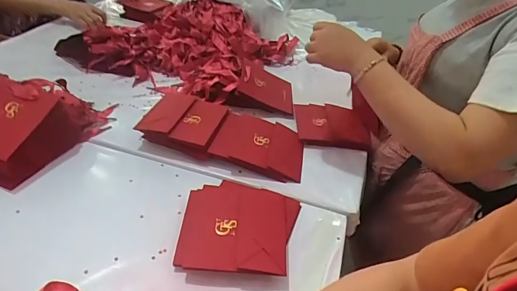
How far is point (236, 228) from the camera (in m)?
0.559
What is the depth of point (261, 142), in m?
0.698
